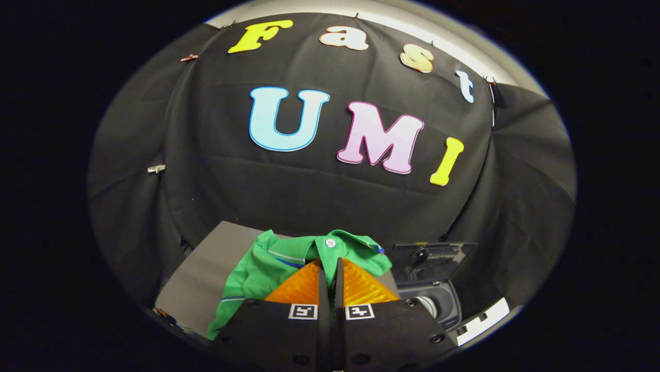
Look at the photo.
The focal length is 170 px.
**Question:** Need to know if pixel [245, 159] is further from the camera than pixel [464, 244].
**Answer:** Yes.

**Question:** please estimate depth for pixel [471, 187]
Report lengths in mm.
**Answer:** 765 millimetres.

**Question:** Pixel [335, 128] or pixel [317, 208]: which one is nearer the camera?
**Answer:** Pixel [335, 128].

